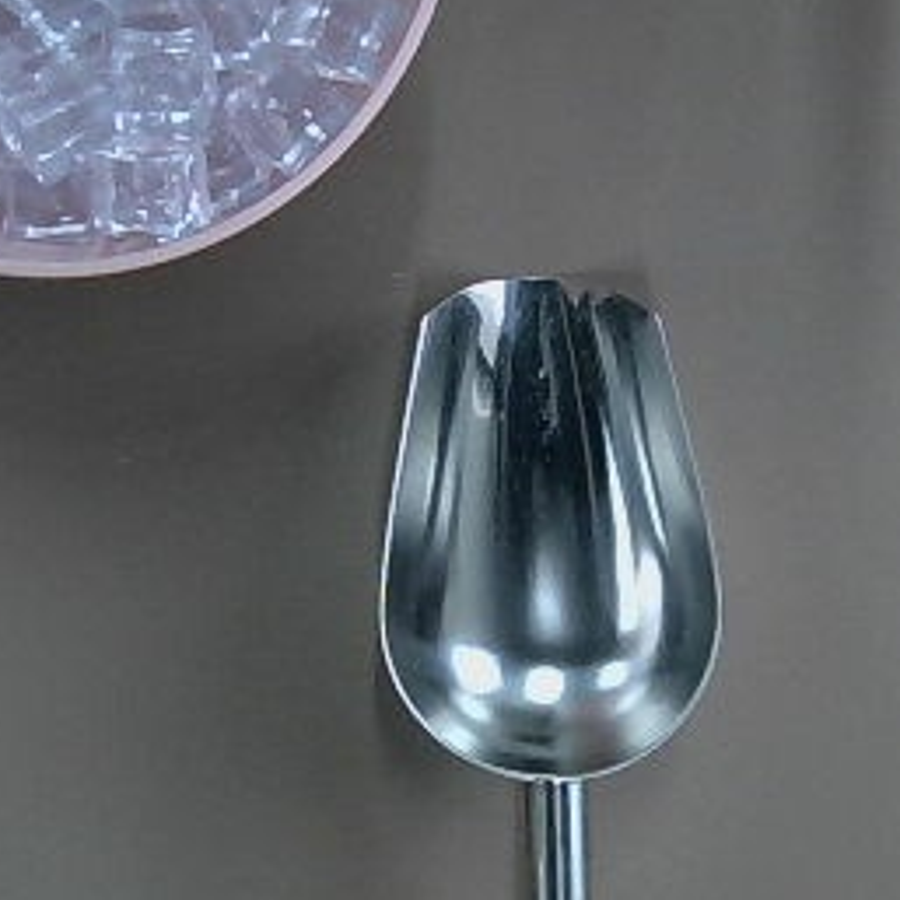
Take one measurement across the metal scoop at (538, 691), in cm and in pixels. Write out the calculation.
Actual size ≈ 8.5 cm
Endpoints: (400, 691), (698, 691)
Size in pixels = 698 - 400 = 298 px
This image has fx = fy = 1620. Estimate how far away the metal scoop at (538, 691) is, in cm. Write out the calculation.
Distance from the camera = focal length × actual size / size in pixels = 1620 × 8.5 / 298 = 46.2 cm
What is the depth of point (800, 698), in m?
0.508
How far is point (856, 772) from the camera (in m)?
0.512
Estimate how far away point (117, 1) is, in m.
0.414
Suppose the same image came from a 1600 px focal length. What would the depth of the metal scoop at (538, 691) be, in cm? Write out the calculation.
Distance from the camera = focal length × actual size / size in pixels = 1600 × 8.5 / 298 = 45.6 cm
